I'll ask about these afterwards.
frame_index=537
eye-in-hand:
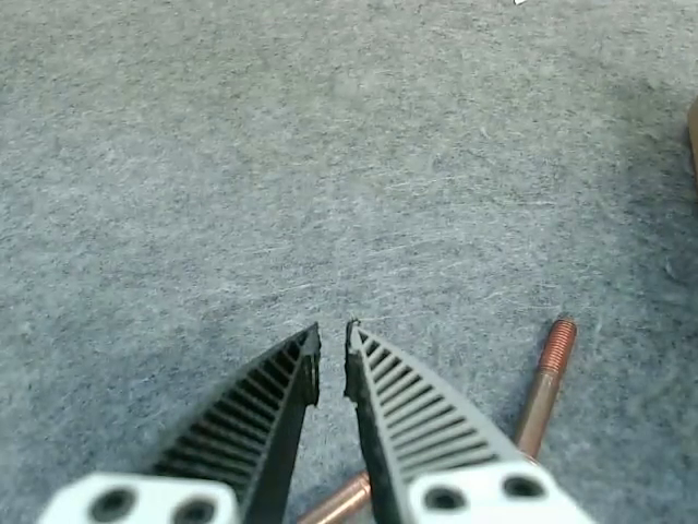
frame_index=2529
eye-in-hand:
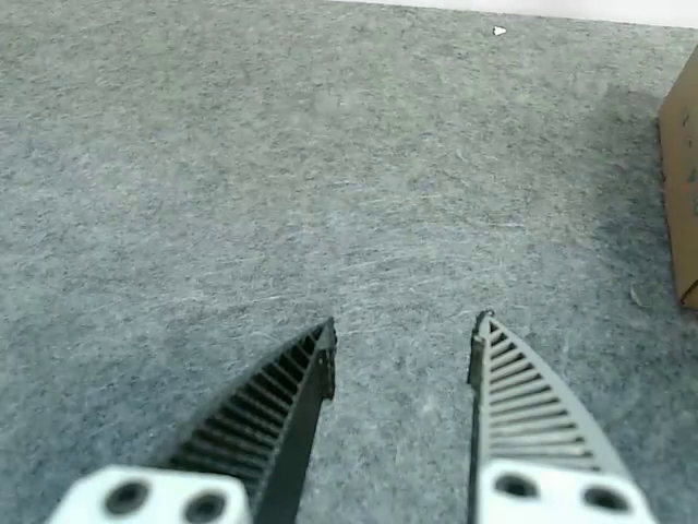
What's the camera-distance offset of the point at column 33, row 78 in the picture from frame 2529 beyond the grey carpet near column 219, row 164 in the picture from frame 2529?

48 millimeters.

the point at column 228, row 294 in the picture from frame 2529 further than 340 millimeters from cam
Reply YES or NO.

NO.

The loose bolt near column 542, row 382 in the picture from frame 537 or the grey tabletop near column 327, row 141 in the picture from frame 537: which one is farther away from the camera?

The grey tabletop.

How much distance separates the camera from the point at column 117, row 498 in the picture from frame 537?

73 millimeters.

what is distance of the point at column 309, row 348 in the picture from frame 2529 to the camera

127 millimeters.

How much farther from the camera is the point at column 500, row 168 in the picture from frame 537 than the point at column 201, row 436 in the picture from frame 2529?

171 millimeters.

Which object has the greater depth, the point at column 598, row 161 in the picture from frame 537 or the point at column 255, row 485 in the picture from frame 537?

The point at column 598, row 161 in the picture from frame 537.

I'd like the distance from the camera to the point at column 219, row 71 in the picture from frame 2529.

333 millimeters.

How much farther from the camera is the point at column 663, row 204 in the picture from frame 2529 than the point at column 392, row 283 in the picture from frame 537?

40 millimeters.

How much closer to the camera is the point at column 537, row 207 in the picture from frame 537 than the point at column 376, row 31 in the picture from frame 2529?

128 millimeters.

